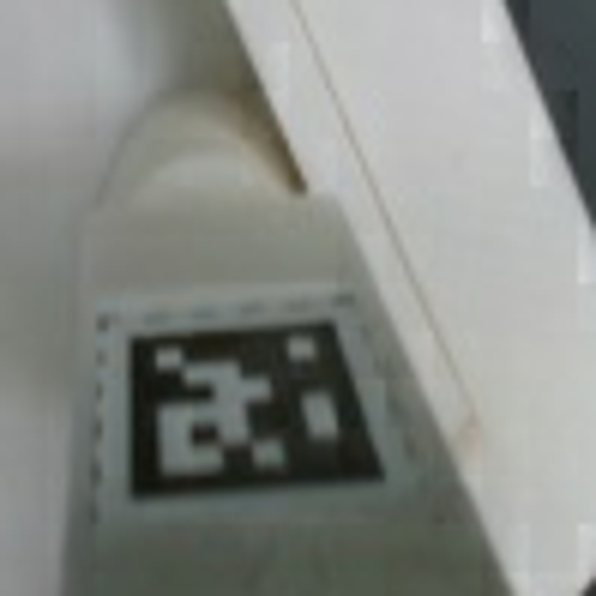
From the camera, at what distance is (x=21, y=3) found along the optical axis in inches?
5.33

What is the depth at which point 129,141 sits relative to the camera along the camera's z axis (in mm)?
139

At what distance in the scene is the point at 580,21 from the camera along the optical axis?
6.00 inches

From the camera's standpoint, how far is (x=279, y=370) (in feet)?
0.29

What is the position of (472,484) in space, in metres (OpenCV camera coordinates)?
(0.023, 0.014, 0.131)

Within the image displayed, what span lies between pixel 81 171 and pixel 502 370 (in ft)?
0.20

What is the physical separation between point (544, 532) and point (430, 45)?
0.04 meters

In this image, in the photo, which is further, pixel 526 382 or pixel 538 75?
pixel 538 75

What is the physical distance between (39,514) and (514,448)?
0.238ft

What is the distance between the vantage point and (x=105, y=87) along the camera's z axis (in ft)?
0.46

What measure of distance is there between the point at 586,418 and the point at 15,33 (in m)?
0.09

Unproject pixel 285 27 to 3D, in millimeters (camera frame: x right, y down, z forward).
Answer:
(-1, -19, 117)

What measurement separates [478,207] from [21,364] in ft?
0.23

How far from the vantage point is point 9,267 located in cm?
14.1

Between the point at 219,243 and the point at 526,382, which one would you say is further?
the point at 526,382

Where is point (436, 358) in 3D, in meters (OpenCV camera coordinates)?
(0.018, 0.004, 0.127)

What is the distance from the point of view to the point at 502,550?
0.13m

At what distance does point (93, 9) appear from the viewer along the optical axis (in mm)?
137

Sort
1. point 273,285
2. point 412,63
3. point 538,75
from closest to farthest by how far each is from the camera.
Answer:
1. point 273,285
2. point 412,63
3. point 538,75

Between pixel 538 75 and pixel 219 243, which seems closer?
pixel 219 243

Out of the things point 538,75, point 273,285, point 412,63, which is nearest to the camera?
point 273,285

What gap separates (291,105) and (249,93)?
0.075ft

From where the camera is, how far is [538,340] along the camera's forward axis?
0.13 meters
